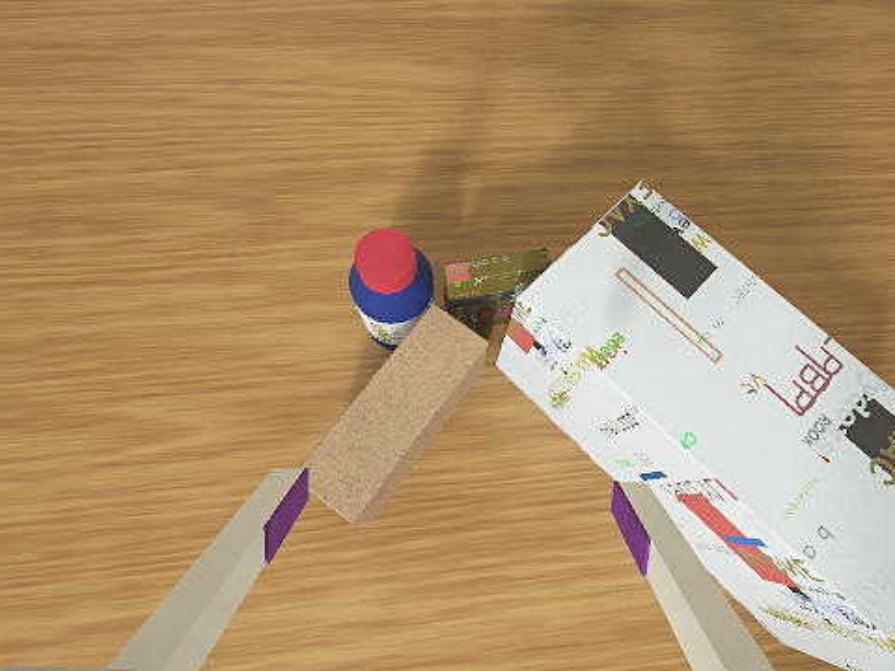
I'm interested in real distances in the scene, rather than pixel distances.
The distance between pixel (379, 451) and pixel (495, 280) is 104 mm.
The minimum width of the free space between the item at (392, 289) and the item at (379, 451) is 5 mm.
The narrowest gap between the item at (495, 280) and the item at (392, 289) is 5 mm.
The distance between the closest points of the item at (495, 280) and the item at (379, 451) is 9 mm.
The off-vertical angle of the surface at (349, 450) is 90°.
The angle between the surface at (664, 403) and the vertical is 90°.
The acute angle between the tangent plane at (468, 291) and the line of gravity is 0°.
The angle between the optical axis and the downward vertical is 18°.
